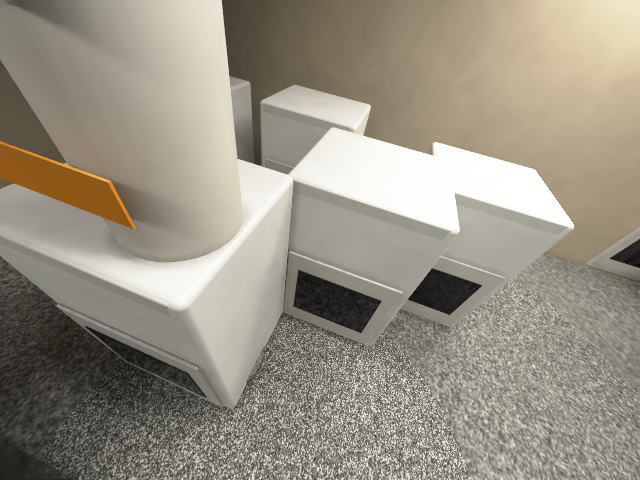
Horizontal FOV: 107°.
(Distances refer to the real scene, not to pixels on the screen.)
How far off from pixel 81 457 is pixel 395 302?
1971 mm

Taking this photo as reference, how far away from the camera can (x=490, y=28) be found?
2.109 metres

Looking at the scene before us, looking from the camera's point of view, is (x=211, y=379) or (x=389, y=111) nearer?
(x=211, y=379)

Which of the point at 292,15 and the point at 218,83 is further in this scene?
the point at 292,15

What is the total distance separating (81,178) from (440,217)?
3.855 ft

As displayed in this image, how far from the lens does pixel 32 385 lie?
1.511 meters

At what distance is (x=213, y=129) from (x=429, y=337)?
2301 mm

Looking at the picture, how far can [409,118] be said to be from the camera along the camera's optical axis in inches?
108.31

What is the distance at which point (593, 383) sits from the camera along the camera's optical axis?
6.801 feet

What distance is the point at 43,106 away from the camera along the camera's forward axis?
425 millimetres

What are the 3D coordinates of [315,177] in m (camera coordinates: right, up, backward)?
(-0.022, 0.307, -1.177)

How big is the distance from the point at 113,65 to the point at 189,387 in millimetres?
1520

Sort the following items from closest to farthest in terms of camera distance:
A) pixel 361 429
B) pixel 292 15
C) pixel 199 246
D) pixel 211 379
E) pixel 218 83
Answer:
pixel 218 83
pixel 199 246
pixel 211 379
pixel 361 429
pixel 292 15

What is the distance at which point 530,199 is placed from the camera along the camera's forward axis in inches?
57.74

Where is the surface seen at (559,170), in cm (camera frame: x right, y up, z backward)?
(260.9, 75.7, -261.3)

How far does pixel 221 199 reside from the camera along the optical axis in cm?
68.3

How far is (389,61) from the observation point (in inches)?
97.59

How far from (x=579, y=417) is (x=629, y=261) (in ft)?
7.842

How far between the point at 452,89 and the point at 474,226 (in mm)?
1786

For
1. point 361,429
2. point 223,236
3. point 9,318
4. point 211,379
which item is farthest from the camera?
point 9,318

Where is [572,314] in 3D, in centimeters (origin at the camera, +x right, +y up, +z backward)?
(271.6, -80.1, -258.0)

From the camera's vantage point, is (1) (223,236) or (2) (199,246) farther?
(1) (223,236)

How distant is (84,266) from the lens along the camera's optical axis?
676 millimetres
